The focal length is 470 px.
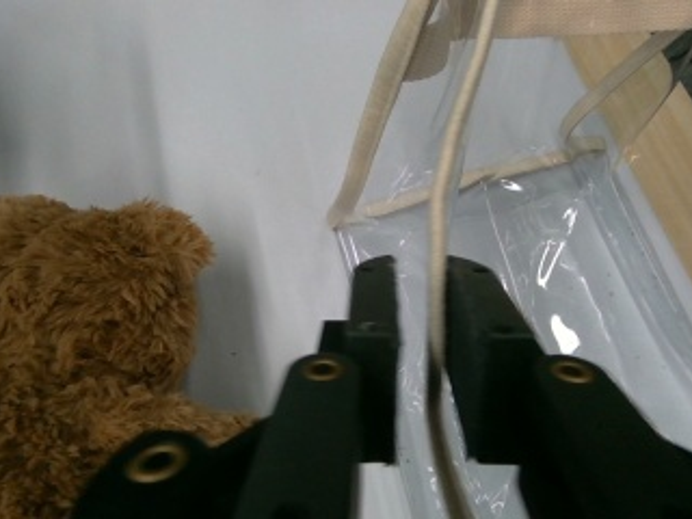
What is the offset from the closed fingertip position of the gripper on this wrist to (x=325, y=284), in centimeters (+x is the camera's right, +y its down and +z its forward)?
(-2.8, 0.9, 19.0)

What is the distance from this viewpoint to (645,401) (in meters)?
0.27

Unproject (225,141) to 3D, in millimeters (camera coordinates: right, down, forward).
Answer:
(-85, -84, 341)

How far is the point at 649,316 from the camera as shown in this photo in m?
0.28

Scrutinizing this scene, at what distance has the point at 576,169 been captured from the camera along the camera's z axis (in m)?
0.32

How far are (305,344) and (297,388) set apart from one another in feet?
0.74

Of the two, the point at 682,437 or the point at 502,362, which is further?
the point at 682,437

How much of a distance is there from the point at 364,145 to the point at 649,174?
0.807ft

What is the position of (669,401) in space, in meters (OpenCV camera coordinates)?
(0.189, 0.083, 0.264)

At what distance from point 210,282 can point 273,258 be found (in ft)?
0.14

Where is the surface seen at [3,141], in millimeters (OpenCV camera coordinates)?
(-247, -85, 350)

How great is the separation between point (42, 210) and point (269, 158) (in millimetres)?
151

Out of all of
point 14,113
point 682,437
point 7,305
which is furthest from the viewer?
point 14,113

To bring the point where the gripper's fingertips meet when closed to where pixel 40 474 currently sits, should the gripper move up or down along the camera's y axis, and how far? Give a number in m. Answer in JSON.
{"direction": "down", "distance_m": 0.065}

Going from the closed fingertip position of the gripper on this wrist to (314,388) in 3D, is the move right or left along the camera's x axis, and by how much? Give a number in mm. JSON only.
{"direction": "left", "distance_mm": 19}

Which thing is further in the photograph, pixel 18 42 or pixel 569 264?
pixel 18 42

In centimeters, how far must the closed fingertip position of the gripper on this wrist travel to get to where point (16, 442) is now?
14.7

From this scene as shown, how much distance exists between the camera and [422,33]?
16.1 cm

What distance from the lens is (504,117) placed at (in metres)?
0.34

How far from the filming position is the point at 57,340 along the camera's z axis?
0.623 feet

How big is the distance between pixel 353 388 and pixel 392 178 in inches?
10.63

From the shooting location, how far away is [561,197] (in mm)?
311

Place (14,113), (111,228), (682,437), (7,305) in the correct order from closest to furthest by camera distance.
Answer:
(7,305), (111,228), (682,437), (14,113)

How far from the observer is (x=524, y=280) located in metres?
0.29

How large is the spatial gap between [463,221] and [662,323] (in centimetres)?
13.7

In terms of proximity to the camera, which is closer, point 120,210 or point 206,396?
point 120,210

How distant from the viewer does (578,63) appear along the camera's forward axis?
34.7 centimetres
